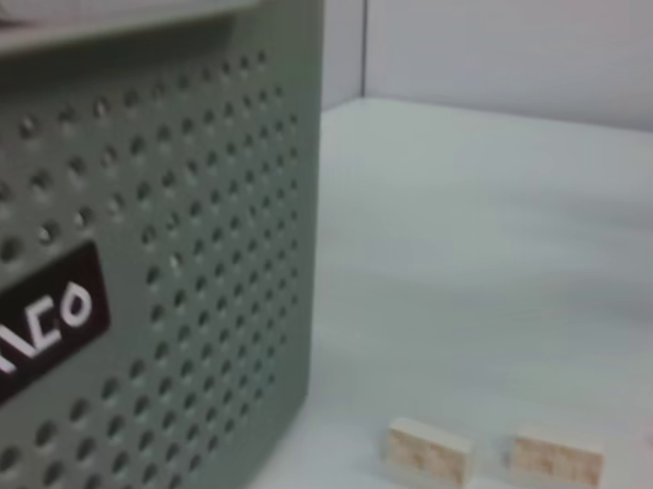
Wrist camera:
Q: What would a ruler say the white block at (421, 449) is, lengthwise? [centimeters]
A: 3.3
Q: Estimate the distance that separates the white block at (421, 449) and the grey-green storage bin at (121, 165). [centimeters]
A: 16.0
Q: Which is nearer to us in this shot, the black label at (8, 342) or the white block at (421, 449)?
A: black label
Q: Any idea how wide the white block at (421, 449) is? [centimeters]
A: 1.8
